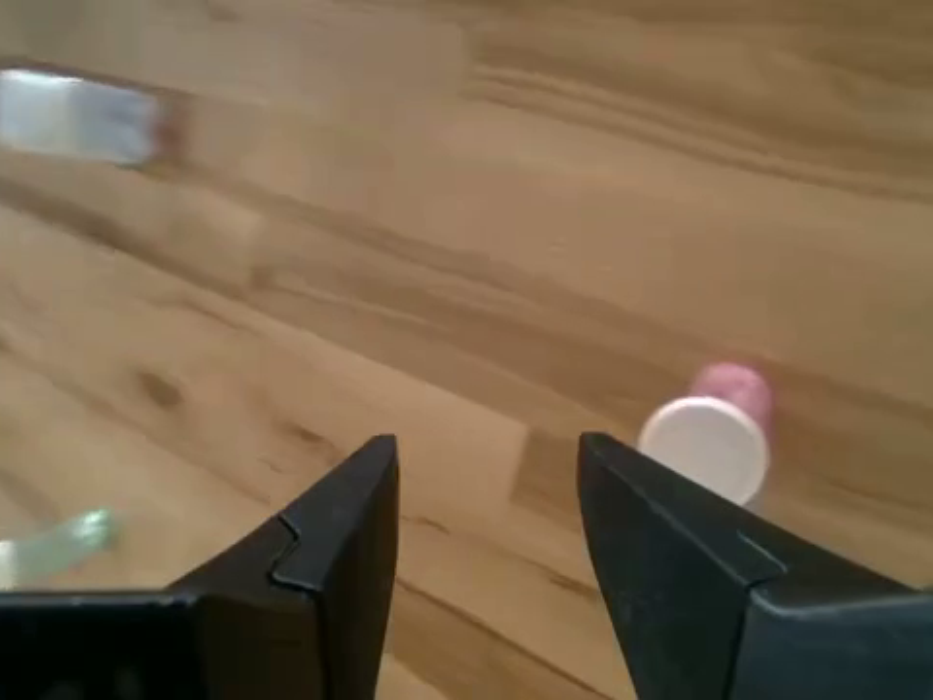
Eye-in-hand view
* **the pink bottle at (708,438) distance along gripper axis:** 1.4 inches.
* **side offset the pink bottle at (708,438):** 2.1 inches to the right.
